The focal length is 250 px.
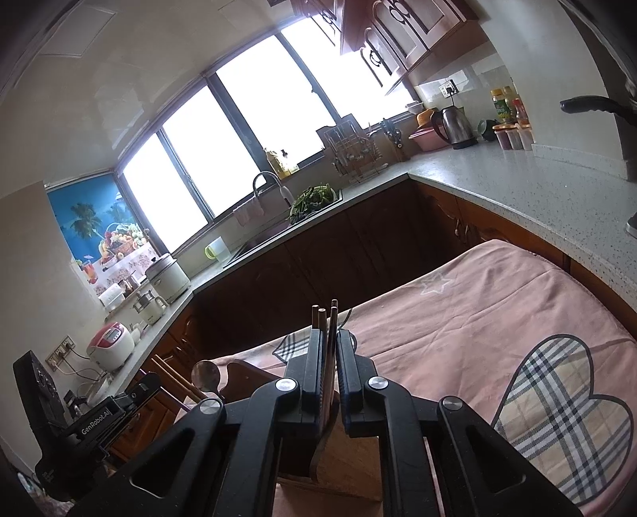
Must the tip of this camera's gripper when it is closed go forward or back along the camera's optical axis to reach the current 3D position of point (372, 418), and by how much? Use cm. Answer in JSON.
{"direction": "back", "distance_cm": 6.2}

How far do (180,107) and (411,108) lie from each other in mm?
1886

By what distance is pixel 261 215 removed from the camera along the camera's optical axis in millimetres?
1716

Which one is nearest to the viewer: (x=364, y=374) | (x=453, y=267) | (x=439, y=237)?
(x=364, y=374)

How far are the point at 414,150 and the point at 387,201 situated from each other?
562 mm

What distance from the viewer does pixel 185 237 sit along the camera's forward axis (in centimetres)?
205.8

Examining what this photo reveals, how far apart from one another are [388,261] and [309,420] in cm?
124.7

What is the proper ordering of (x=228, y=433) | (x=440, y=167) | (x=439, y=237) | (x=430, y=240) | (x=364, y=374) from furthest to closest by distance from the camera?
(x=430, y=240), (x=439, y=237), (x=440, y=167), (x=364, y=374), (x=228, y=433)

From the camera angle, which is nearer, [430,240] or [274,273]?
[430,240]

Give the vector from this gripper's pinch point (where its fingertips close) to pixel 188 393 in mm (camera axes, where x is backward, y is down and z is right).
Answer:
(-71, 87, -139)

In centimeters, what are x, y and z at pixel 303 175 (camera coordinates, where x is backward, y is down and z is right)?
(-158.5, -66.9, -13.6)

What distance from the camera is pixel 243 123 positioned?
62.96 inches

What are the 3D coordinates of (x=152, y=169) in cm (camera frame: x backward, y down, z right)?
(-175.3, -97.9, -162.0)

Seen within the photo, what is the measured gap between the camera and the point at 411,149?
1.345m

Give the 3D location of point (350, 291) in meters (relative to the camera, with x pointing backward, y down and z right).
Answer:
(-1.359, 0.105, 0.148)

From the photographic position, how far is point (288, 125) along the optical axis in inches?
63.70

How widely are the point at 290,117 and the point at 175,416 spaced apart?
81.50 inches

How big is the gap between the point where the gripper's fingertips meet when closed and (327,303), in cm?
127.6

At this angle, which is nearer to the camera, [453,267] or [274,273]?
[453,267]

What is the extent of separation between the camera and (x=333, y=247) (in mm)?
1242

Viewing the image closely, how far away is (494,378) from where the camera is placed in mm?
210

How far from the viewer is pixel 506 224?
0.417 m

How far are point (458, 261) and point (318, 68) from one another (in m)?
1.862

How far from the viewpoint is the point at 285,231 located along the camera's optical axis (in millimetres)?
1281

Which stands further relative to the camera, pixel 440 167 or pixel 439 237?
pixel 439 237

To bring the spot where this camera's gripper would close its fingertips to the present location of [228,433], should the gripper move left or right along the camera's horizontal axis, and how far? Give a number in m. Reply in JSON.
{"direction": "left", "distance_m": 0.031}

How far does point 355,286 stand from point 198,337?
38.50 inches
